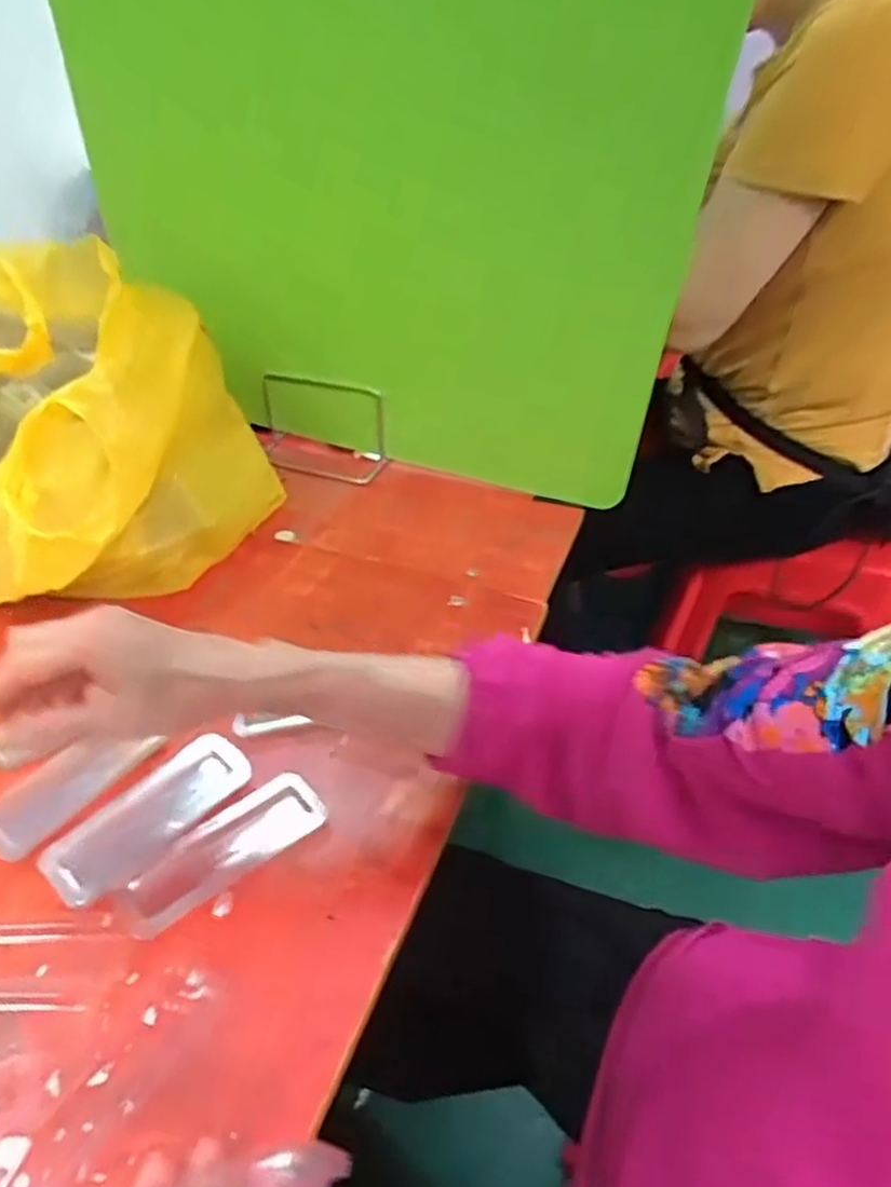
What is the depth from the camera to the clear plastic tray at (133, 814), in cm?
48.4
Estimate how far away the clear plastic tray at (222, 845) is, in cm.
47.3
